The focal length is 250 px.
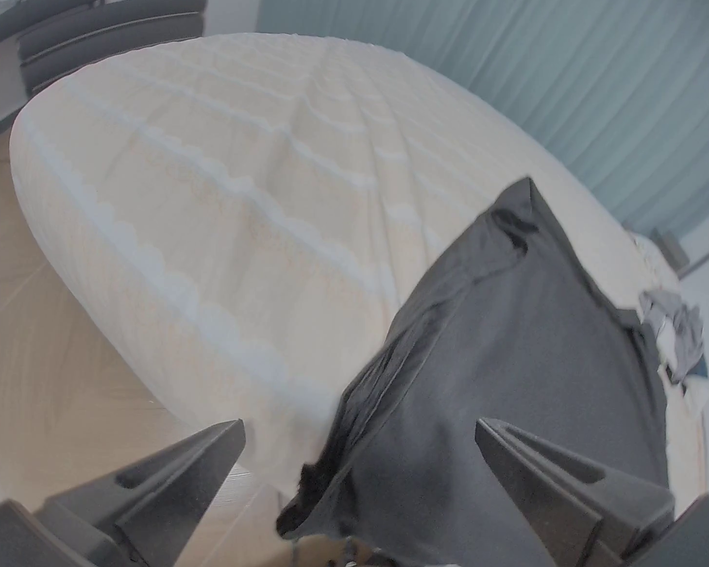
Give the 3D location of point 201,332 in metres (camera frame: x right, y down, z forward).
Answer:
(-0.072, 0.022, 0.106)

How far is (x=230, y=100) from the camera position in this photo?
20.8 cm

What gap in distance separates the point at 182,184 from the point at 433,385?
0.194 meters

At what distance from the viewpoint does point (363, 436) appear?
0.101 metres

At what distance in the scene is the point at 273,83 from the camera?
0.255m

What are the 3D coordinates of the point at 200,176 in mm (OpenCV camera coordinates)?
(-102, -72, 146)

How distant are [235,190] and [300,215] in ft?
0.152

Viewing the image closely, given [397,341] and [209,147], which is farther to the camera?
[209,147]

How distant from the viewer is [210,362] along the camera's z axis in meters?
0.103

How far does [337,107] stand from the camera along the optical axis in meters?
0.264

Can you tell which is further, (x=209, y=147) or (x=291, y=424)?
(x=209, y=147)

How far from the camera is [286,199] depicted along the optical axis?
0.527 ft

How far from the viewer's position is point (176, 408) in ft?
0.345

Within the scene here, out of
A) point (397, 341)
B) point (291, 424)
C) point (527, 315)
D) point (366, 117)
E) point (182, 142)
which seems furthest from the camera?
point (366, 117)

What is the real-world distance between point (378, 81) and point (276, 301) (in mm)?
501

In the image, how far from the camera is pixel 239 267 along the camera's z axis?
0.411ft

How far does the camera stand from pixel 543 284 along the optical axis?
219 mm

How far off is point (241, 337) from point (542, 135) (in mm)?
1762

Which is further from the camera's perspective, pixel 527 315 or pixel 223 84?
pixel 223 84

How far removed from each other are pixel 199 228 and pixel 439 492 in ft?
0.622

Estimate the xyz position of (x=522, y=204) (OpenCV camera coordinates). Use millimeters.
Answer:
(179, -87, 235)

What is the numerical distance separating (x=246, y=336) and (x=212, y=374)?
24 mm

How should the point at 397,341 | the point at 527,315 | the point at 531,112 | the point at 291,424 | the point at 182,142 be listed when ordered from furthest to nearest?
the point at 531,112 > the point at 527,315 > the point at 182,142 > the point at 397,341 > the point at 291,424
